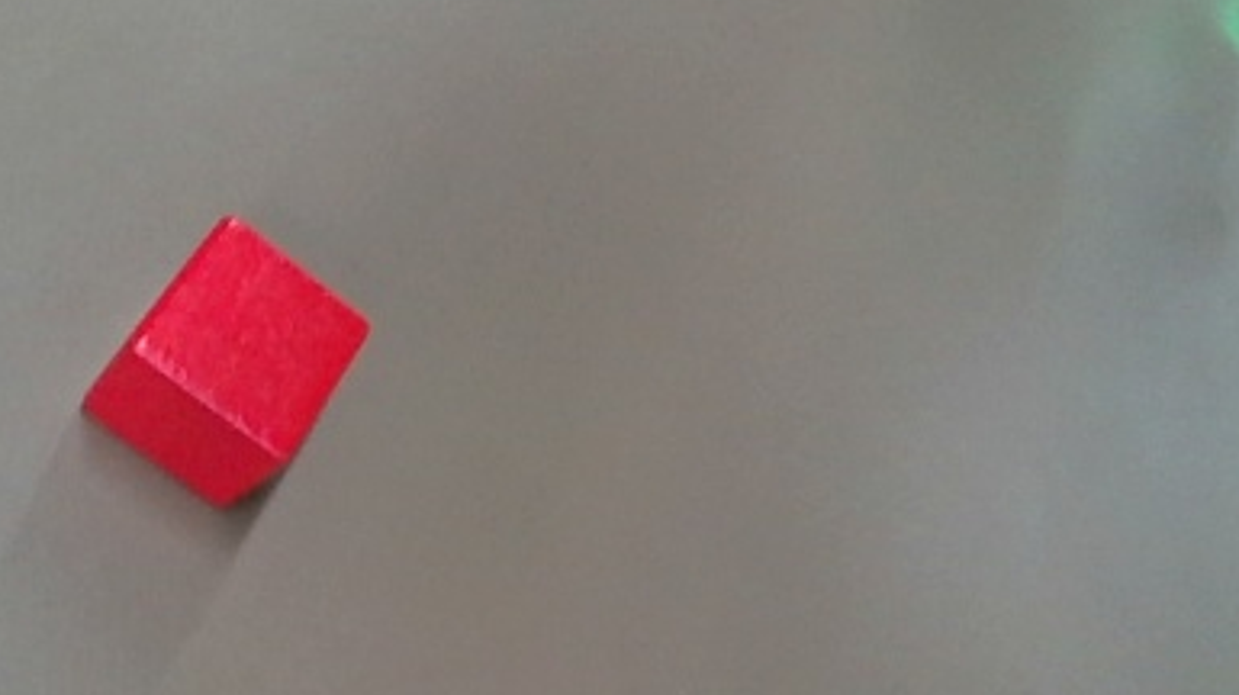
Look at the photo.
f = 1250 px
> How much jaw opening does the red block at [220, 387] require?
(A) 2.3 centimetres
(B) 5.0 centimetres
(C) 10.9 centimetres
B
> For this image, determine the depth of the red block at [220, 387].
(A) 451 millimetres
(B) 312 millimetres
B
